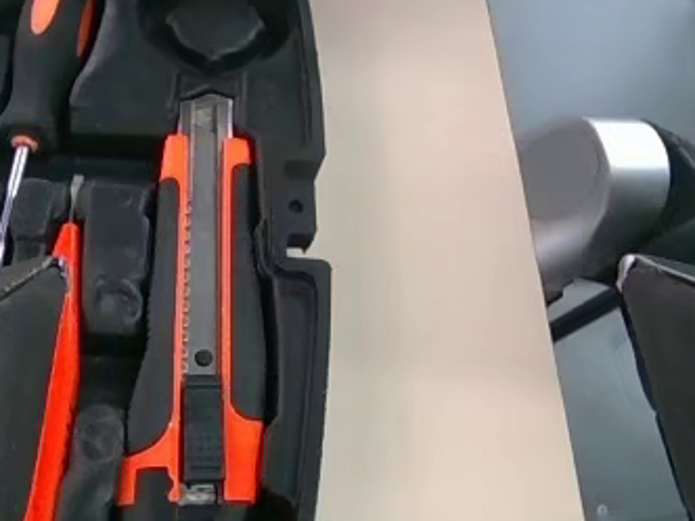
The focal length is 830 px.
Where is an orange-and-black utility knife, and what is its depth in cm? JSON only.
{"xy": [189, 482], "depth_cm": 21.9}
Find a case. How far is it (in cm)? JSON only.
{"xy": [204, 11], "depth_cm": 30.6}
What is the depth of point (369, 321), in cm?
26.6
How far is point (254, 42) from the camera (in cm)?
30.0
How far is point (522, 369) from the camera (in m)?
0.26
